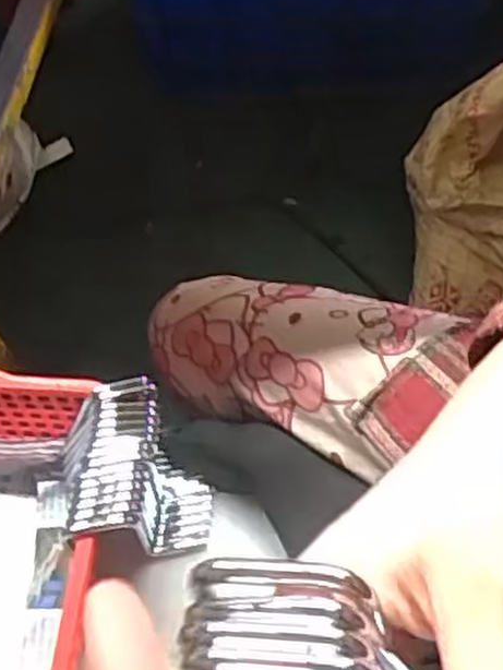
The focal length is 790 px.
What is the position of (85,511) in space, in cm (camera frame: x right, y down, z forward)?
(-10.1, 10.6, 50.5)

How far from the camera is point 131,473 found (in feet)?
1.675

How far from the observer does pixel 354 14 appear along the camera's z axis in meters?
1.264

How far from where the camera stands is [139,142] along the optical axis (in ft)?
4.759

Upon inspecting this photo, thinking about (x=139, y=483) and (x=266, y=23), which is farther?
(x=266, y=23)

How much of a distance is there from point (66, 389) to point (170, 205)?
923mm

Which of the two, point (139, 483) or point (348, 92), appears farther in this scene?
point (348, 92)

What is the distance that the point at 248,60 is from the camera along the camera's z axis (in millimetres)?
1357

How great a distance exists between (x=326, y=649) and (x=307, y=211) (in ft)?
3.792

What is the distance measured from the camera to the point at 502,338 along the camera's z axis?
0.917 feet

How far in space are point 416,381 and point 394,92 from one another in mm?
1066

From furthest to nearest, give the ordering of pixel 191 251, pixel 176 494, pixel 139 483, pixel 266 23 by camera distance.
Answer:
pixel 191 251, pixel 266 23, pixel 176 494, pixel 139 483

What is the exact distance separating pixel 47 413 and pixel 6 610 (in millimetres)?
131

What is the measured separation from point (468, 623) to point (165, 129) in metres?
1.366

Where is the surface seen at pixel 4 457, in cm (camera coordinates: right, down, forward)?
(-18.0, 8.7, 60.0)

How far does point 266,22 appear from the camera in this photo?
4.159 feet

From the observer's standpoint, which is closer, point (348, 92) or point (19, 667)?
point (19, 667)

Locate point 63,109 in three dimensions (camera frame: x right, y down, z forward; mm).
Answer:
(-346, -417, 1428)

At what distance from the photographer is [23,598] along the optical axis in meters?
0.563

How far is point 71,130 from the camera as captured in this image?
1426mm

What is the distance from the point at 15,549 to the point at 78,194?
0.941m

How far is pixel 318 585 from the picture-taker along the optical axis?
0.193 metres

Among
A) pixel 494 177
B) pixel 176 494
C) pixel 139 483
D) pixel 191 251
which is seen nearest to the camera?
pixel 139 483
